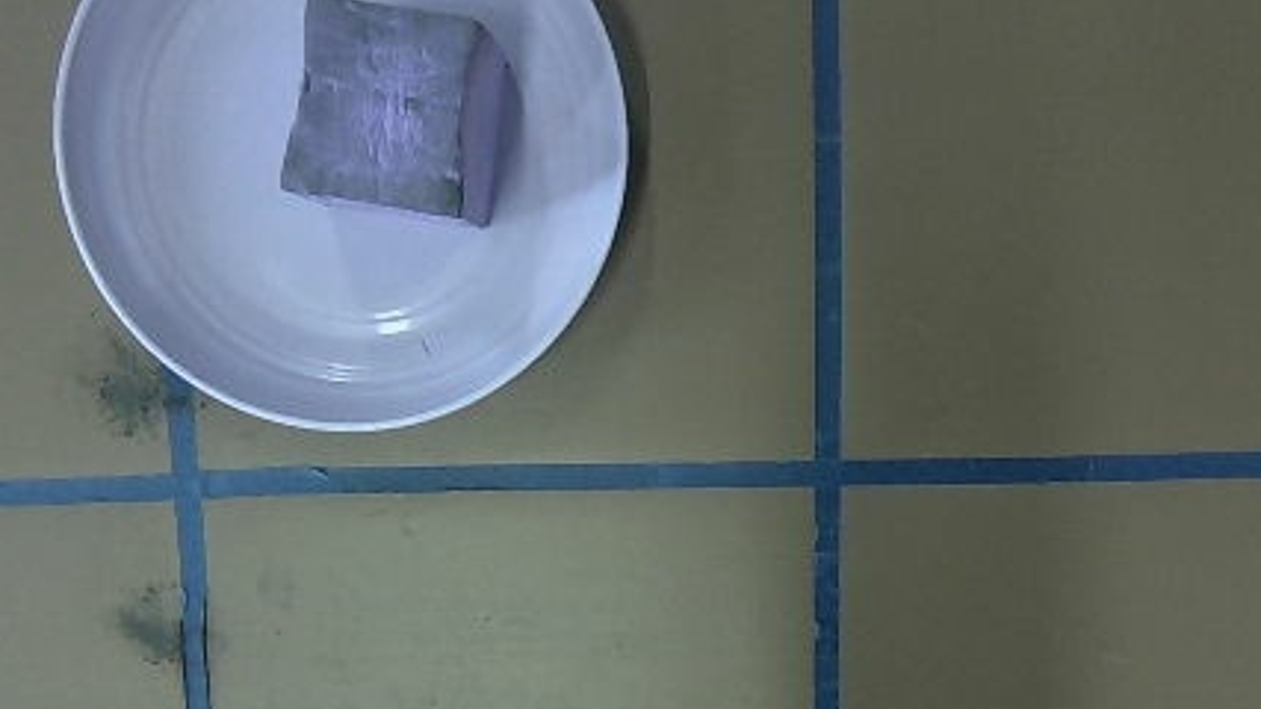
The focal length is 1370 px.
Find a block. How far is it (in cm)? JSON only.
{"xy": [403, 87], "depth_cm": 43.0}
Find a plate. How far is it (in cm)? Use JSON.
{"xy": [311, 311], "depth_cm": 49.8}
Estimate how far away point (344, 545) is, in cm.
51.3
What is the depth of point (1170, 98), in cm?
48.9
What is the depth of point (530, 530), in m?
0.511
